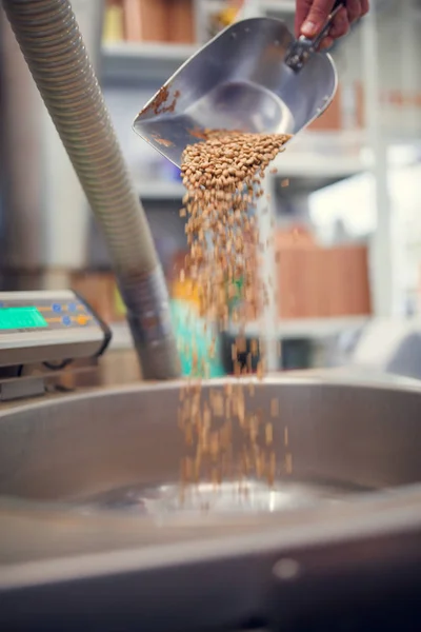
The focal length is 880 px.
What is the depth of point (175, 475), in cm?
81.1
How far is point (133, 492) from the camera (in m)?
0.78
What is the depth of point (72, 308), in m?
0.80
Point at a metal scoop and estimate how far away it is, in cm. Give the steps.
Location: (241, 87)
Edge pixels: (134, 127), (329, 56)
Apparent span = sqrt((329 - 134)**2 + (127 - 56)**2) = 208 px
Physical span ~ 20.0 cm
Depth = focal length * physical span / apparent span = 880 * 20.0 / 208 = 84.6 cm
